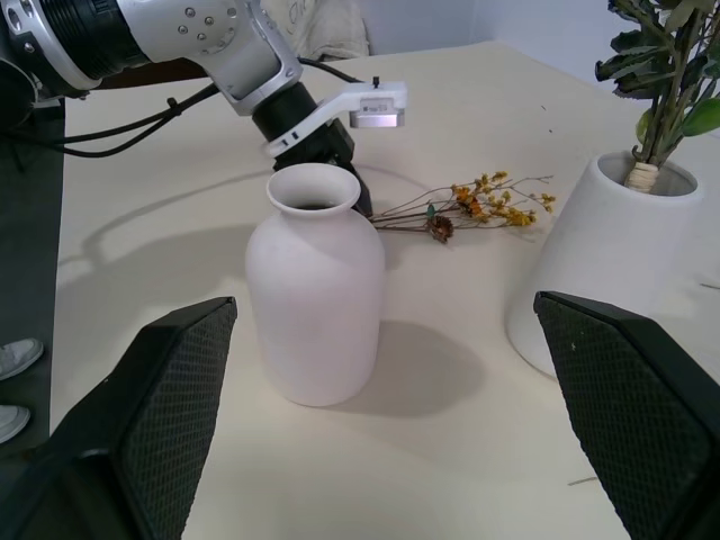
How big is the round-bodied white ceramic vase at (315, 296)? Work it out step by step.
Real size ≈ 13.5 cm
Endpoints: (315, 164), (315, 405)
Size in the image = 405 - 164 = 241 px
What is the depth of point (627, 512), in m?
0.070
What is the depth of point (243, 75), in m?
0.290
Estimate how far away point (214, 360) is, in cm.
8.6
